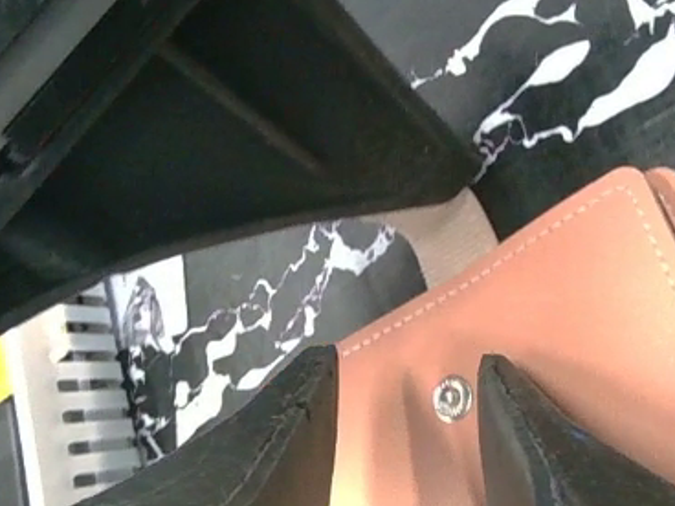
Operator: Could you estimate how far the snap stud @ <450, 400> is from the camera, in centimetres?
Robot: about 16.0 cm
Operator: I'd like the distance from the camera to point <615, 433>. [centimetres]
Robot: about 13.5 cm
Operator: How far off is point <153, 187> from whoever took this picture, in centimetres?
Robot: about 14.1 cm
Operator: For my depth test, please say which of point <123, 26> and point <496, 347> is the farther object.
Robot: point <496, 347>
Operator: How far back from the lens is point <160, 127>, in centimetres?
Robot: about 13.5 cm
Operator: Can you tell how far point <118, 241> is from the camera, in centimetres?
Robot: about 14.2 cm
